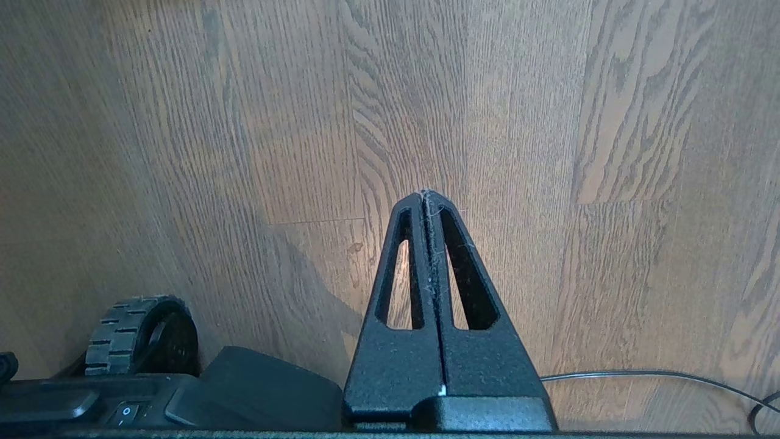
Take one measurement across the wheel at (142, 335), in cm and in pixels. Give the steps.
True size ≈ 12.2 cm
Edges: (91, 336), (196, 334)
Size in the image = √((196 − 91)² + (336 − 334)²) = 105 px
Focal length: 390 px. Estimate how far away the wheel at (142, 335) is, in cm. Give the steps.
Depth = focal length × true size / size in the image = 390 × 12.2 / 105 = 45.3 cm
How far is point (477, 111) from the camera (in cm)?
42.4
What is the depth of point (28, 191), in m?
0.47
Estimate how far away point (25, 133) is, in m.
0.45
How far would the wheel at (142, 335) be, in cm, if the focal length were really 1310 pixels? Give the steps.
Depth = focal length × true size / size in the image = 1310 × 12.2 / 105 = 152.2 cm
